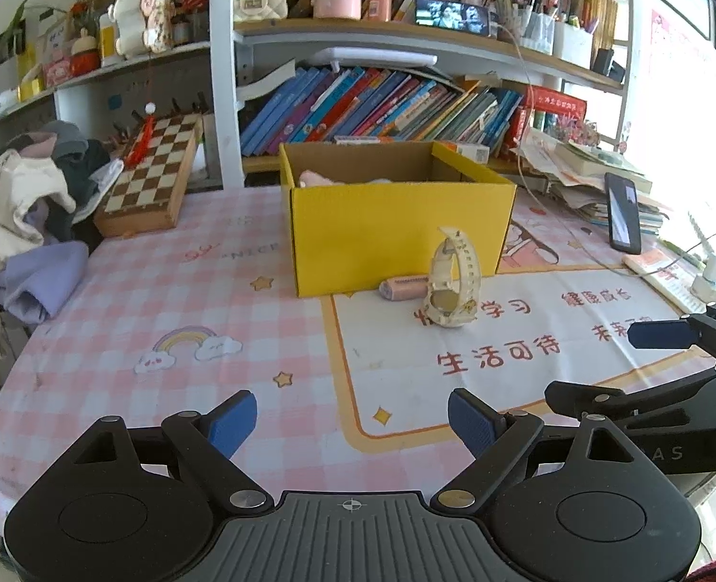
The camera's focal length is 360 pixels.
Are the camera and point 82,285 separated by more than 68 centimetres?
No.
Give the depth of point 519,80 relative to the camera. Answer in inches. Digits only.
31.6
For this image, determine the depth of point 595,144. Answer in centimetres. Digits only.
72.0
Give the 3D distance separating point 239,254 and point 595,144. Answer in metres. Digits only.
0.887
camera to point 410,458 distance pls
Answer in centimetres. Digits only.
21.9
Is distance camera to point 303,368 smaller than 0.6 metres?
Yes.
